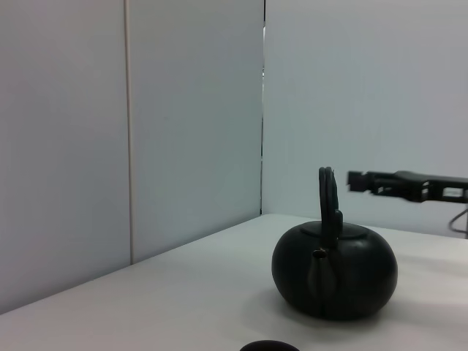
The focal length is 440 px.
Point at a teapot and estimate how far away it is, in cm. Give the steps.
Pixel: (335, 267)
Opposite edges: (279, 293), (365, 227)
Apparent size = √((365 - 279)² + (293 - 227)²) = 108 px
True size ≈ 11.5 cm
Distance from the camera = focal length × true size / apparent size = 440 × 11.5 / 108 = 46.9 cm
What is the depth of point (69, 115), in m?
0.53
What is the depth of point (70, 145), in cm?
54.0
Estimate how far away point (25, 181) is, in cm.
49.6
